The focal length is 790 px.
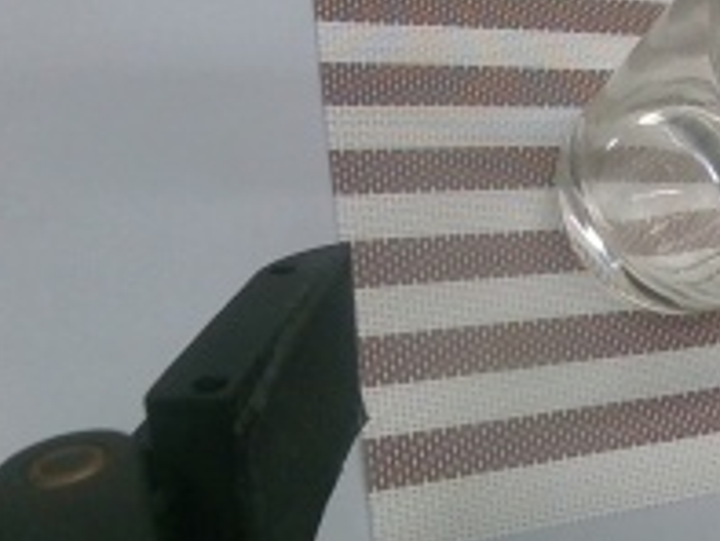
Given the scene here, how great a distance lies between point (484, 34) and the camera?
207 millimetres

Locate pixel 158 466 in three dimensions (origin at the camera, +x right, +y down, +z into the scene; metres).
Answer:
(-0.017, 0.017, 0.074)

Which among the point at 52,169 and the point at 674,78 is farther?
the point at 52,169

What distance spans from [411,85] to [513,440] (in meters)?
0.091

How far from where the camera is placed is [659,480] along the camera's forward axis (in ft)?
0.612

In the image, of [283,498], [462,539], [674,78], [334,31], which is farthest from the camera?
[334,31]

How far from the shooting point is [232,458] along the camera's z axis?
7.2 cm

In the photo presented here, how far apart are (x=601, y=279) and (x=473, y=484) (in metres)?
0.060

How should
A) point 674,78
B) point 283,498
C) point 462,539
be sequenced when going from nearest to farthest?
point 283,498 < point 674,78 < point 462,539

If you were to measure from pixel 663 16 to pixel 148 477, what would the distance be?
0.128 meters

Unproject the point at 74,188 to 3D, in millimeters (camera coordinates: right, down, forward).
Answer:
(-59, -18, 182)

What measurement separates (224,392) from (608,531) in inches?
5.52

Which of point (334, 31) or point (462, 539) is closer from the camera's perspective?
point (462, 539)

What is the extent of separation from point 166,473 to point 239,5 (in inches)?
5.87

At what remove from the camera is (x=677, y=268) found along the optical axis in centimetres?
18.9

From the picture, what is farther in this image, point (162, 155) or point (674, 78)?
point (162, 155)

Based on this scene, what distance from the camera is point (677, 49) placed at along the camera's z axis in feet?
0.439

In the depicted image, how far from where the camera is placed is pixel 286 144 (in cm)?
19.2

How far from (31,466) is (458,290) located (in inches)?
5.01

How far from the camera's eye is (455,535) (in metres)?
0.177

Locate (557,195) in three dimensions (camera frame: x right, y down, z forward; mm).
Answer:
(51, -19, 200)

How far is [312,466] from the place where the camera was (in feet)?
0.287

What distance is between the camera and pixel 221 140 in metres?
0.190
